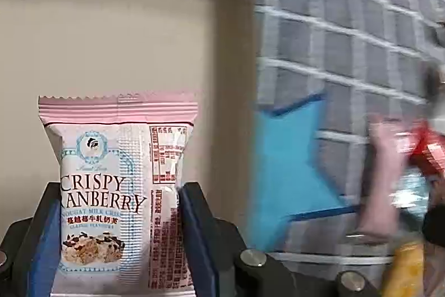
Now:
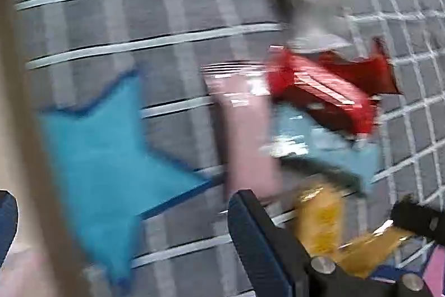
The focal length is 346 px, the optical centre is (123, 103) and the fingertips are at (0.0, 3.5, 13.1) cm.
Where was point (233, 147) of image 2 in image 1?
[373, 186]
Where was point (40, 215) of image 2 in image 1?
[207, 187]
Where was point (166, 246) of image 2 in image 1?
[298, 251]
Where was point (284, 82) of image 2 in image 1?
[419, 149]
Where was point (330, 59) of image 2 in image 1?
out of view
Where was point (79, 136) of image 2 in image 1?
[269, 132]
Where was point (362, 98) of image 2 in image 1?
out of view
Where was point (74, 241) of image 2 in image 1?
[237, 221]
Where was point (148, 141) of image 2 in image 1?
[317, 157]
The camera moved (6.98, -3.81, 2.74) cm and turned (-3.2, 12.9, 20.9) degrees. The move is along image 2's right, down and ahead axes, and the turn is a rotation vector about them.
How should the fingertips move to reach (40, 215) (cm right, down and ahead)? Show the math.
Same point in image 1: (207, 187)
Lens distortion: too large to triangulate
Estimated depth ≈ 18.5 cm
Right of the camera ≈ -4.7 cm
Down from the camera ≈ 6.3 cm
Offset = (right, down, depth) − fingertips = (-4.7, 6.3, 18.5) − (0.0, 3.5, 13.1) = (-4.7, 2.8, 5.4) cm
Between the fingers? no
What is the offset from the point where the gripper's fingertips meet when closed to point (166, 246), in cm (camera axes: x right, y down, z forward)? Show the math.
Same point in image 1: (298, 251)
Lens distortion: large, but it has little effect on this depth
Without the rotation = (298, 251) rotated by (3.2, -12.9, -20.9) degrees = (241, 166)
Parallax in y = 166 − 246 = -80 px
Pixels from centre = 166 − 103 = 63 px
Depth = (focal length × move down − pixels from centre × move ahead) / parallax = (346 × (-3.81) − 63 × 2.74) / (-80) = (-1318.26 − 172.62) / (-80) = -1490.88 / (-80) = 18.6 cm
Right of the camera ≈ 2.5 cm
Down from the camera ≈ 8.2 cm
Offset = (right, down, depth) − fingertips = (2.5, 8.2, 18.6) − (0.0, 3.5, 13.1) = (2.5, 4.7, 5.5) cm
Between the fingers? no
